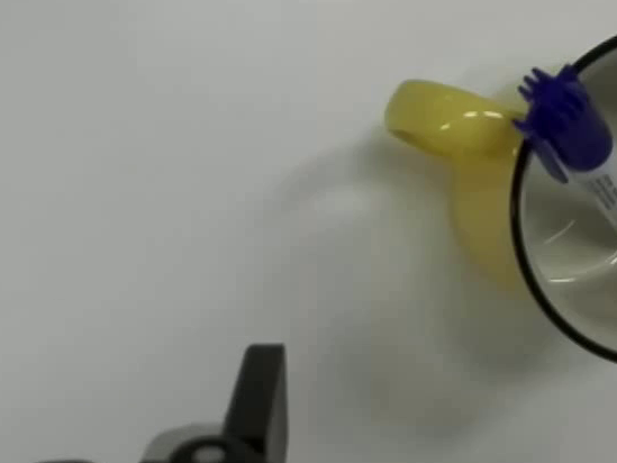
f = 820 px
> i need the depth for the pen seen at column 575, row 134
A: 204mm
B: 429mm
A: 204mm
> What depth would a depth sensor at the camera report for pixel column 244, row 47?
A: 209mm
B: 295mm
B: 295mm
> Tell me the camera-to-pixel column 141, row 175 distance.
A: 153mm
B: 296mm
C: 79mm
B: 296mm
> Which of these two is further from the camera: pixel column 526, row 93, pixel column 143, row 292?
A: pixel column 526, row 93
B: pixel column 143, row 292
B: pixel column 143, row 292
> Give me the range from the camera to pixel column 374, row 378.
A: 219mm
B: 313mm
B: 313mm
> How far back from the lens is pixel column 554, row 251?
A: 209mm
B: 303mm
B: 303mm
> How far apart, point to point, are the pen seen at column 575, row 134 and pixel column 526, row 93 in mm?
17mm.
